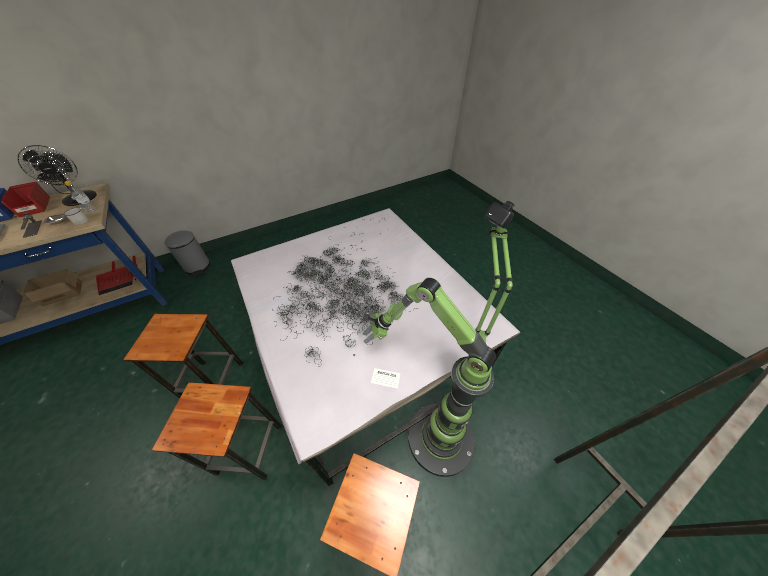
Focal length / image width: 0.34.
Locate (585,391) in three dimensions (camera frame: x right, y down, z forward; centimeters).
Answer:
(145.6, 74.8, 208.0)

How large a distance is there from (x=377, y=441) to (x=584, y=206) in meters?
2.748

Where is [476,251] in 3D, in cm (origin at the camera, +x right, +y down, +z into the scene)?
(99.8, -39.4, 310.7)

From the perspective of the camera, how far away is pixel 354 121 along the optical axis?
3.012 metres

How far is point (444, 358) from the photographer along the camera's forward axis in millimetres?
1423

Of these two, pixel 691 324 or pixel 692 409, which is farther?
pixel 691 324

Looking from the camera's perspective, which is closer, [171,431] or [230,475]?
[171,431]

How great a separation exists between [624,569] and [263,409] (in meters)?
1.627

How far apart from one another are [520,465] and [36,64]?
3904 millimetres

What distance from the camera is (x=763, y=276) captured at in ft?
6.222

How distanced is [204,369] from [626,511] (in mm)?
2873

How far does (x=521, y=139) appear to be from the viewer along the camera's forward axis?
3010 millimetres

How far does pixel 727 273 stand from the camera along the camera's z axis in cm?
204.0

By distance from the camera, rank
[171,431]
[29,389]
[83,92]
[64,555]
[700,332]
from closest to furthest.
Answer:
[171,431] < [64,555] < [83,92] < [29,389] < [700,332]

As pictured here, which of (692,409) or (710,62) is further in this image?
(692,409)

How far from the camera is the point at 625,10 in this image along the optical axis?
6.530 feet

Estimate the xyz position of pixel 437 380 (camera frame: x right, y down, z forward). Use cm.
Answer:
(25.1, 43.3, 134.8)

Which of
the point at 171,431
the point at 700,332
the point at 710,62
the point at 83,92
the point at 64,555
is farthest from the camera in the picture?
the point at 700,332

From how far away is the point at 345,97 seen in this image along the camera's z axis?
2.818 metres

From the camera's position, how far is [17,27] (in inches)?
66.18

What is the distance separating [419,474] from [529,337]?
1.382 m

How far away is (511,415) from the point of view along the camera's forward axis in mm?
1971

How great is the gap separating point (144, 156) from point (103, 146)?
0.785ft
